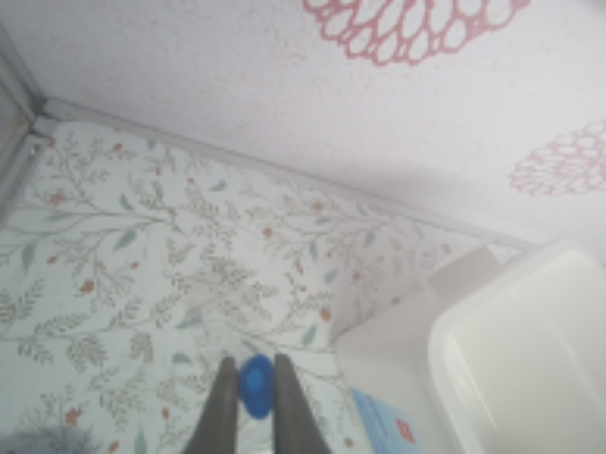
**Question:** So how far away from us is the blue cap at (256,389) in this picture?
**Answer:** Close to 8.1 centimetres.

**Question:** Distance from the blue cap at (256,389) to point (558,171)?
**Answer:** It's about 51.4 centimetres.

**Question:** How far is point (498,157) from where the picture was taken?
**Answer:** The camera is 40.2 centimetres from point (498,157).

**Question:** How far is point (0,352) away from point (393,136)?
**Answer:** About 49.4 centimetres.

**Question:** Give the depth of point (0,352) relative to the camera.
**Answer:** Maybe 19.8 centimetres.

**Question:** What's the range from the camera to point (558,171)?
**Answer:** The camera is 42.4 centimetres from point (558,171).

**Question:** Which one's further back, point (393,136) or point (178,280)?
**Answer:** Point (393,136) is further away.

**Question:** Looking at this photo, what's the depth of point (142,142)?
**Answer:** I'd estimate 31.6 centimetres.

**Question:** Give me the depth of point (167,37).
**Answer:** It's about 24.1 centimetres away.

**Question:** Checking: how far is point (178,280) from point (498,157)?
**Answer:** About 45.4 centimetres.

